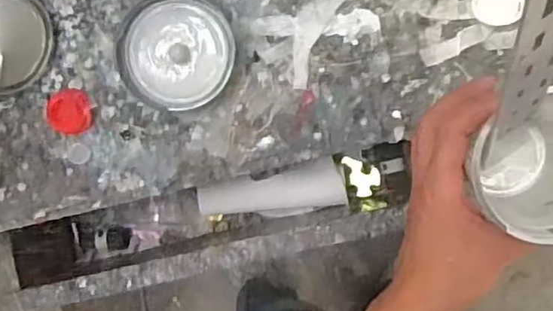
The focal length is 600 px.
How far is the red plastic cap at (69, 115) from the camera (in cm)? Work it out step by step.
Edges: (45, 112), (94, 112)
True size ≈ 4.6 cm
Size in the image = 94 - 45 = 49 px
Distance = focal length * true size / size in the image = 600 * 4.6 / 49 = 56.3 cm
